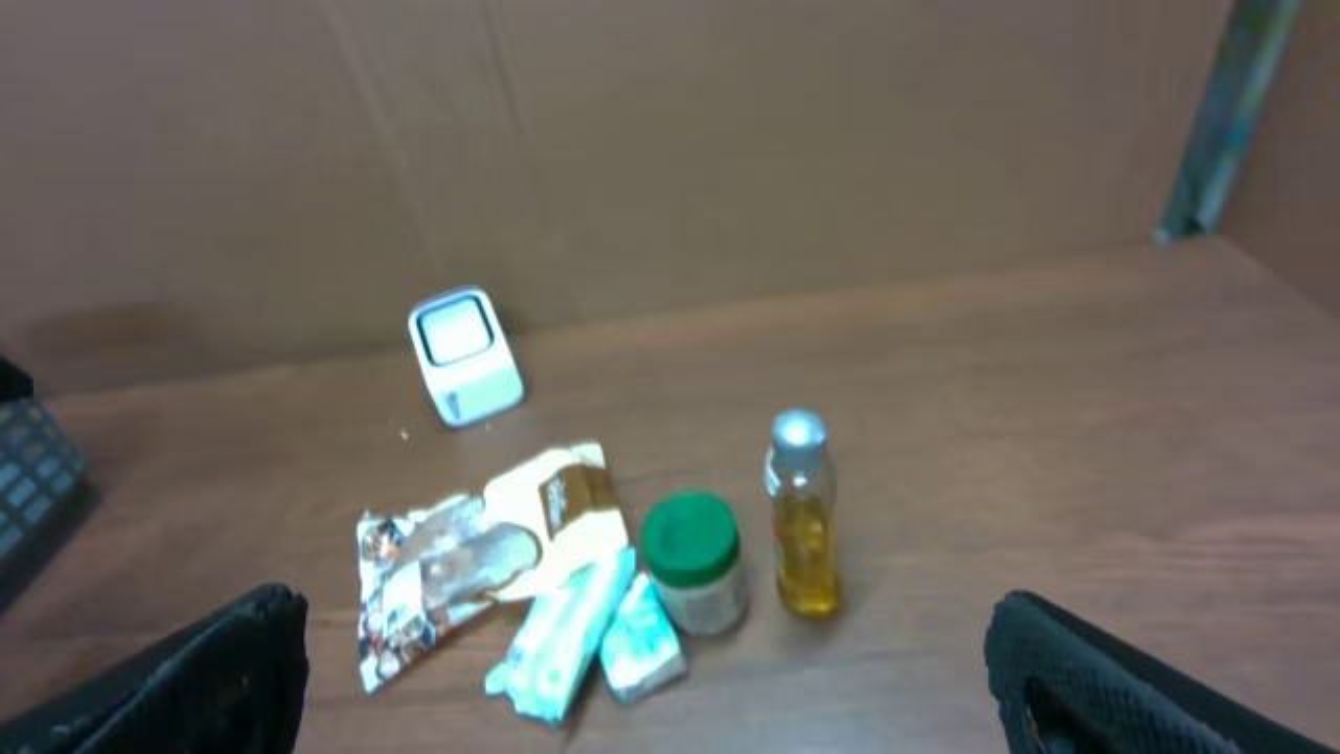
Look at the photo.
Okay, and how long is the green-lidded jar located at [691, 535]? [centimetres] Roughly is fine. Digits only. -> 10
